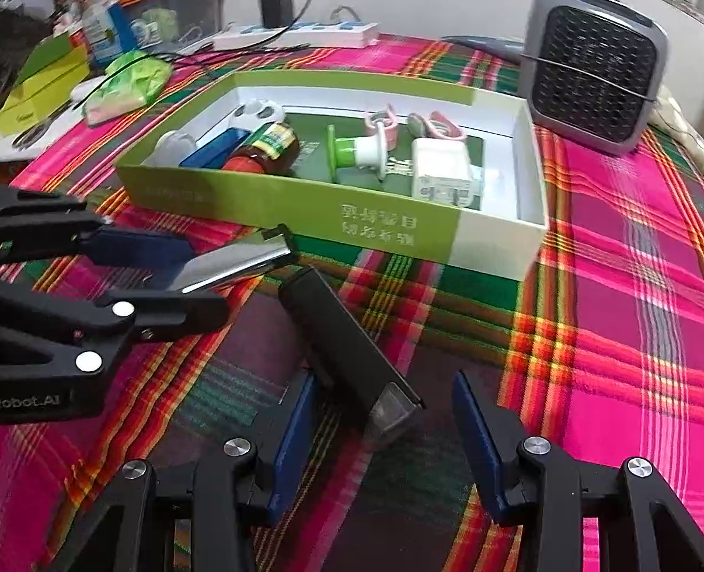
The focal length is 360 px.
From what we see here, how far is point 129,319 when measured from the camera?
0.098m

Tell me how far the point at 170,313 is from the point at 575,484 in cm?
13.3

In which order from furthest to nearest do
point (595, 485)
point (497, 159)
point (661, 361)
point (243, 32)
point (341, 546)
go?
point (243, 32)
point (497, 159)
point (661, 361)
point (341, 546)
point (595, 485)

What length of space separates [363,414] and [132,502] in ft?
0.226

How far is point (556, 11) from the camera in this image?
6.81 inches

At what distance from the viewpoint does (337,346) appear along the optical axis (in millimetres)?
112

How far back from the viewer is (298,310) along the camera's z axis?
124 mm

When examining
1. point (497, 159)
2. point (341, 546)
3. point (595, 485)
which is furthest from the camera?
point (497, 159)

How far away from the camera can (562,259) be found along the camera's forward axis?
16.2 centimetres

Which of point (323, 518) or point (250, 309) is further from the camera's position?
point (250, 309)

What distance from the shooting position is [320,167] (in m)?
0.212

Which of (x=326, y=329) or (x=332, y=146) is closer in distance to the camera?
(x=326, y=329)

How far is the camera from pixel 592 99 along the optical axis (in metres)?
0.204

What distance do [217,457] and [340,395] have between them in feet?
0.150

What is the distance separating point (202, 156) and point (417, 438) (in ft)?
0.657

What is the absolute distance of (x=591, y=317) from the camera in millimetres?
140

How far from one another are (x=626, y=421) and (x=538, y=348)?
0.172ft

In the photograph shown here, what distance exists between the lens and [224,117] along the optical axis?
0.269m

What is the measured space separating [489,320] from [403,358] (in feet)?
0.134

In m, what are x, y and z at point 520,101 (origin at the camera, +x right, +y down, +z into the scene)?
(0.117, -0.132, 0.210)

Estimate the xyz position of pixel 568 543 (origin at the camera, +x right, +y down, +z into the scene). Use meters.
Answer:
(0.038, 0.047, 0.043)

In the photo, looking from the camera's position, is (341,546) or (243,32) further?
(243,32)

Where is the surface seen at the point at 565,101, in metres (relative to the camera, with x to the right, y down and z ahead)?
(0.164, -0.146, 0.217)
